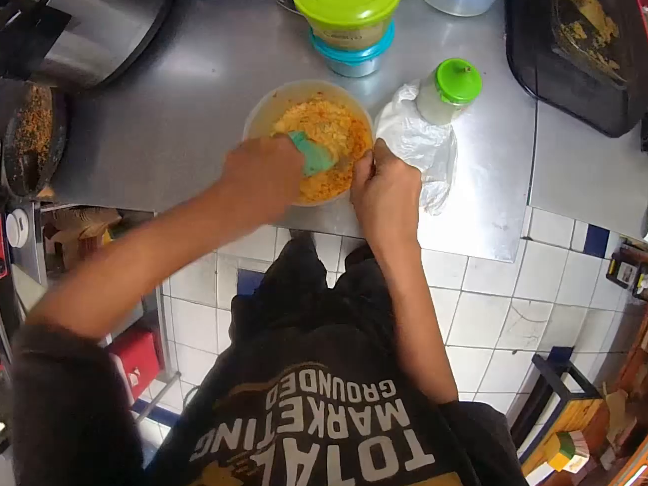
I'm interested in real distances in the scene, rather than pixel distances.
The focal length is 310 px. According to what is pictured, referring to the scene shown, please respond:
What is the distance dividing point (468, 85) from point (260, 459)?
0.433 meters

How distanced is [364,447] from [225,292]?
127.2 cm

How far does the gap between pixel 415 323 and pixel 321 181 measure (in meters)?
0.257

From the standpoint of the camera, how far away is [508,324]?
4.161ft

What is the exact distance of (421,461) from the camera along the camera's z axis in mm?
204

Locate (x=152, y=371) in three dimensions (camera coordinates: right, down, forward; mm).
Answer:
(-888, 653, 1301)

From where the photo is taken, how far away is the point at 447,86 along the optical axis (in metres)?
0.307

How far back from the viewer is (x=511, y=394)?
50.95 inches

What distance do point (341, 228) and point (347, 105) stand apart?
202mm

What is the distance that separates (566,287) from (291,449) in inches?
62.30

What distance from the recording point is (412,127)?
0.451 m

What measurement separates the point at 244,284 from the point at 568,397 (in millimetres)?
1685

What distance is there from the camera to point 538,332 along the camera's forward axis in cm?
123.8

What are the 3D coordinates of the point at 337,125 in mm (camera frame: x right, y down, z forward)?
(21, -189, 468)

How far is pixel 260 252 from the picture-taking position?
1354mm

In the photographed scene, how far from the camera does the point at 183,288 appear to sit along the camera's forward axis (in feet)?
4.622

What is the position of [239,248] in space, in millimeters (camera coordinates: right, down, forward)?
(-381, 24, 1348)

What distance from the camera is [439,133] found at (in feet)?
1.477
